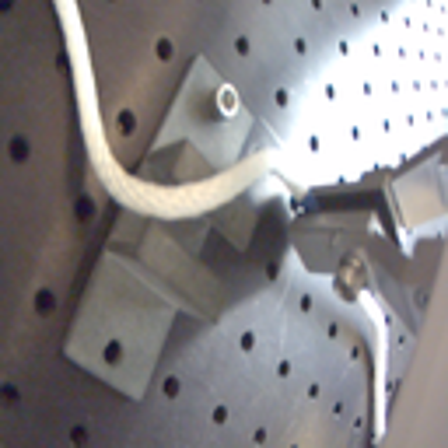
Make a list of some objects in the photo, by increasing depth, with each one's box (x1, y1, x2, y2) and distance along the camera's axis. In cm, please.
- white cable: [52, 0, 308, 220]; 8.9 cm
- gray metal bracket: [63, 56, 259, 399]; 9.8 cm
- metal bolt: [214, 84, 242, 119]; 12.7 cm
- white cable: [357, 290, 388, 444]; 19.8 cm

